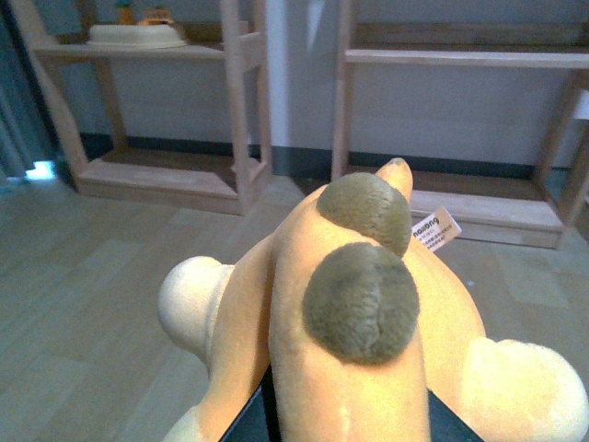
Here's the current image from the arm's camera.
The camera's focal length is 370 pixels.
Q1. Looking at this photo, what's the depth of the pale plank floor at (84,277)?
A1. 89.2 centimetres

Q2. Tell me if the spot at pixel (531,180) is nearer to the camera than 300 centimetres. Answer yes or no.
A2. yes

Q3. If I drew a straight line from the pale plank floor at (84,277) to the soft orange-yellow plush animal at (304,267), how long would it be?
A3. 97.7 centimetres

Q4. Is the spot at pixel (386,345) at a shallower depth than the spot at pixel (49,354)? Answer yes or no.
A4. yes

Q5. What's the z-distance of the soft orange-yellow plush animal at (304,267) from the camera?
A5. 7.3 centimetres

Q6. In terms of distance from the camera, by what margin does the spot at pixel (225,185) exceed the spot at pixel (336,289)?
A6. 110.6 centimetres

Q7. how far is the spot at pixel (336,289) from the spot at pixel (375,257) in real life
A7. 0.9 centimetres

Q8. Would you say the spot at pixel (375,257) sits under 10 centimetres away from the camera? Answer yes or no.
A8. yes

